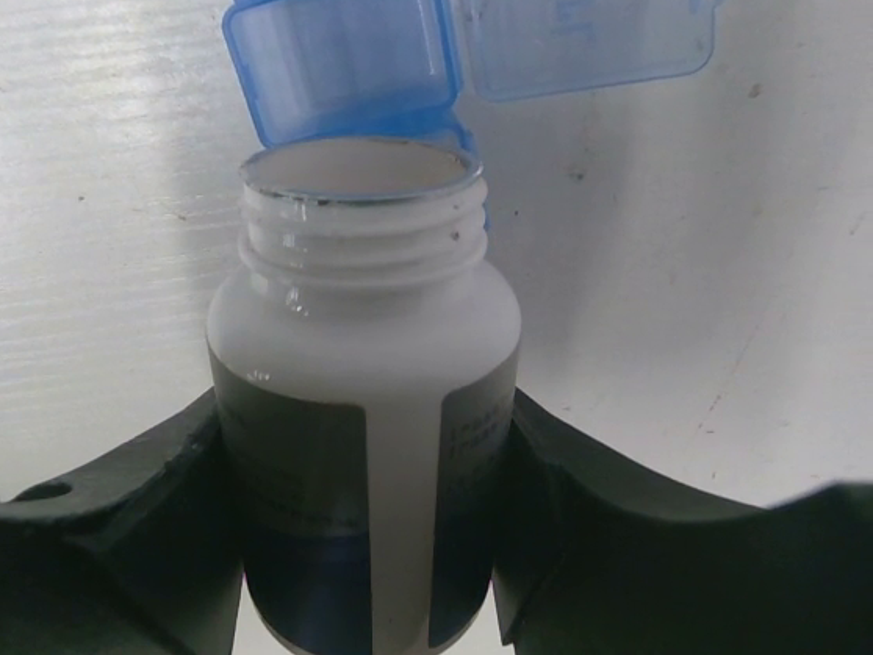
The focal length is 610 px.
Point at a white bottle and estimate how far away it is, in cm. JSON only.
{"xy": [366, 329], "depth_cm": 8.1}
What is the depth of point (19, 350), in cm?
16.6
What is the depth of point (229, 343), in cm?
8.8
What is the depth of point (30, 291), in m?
0.157
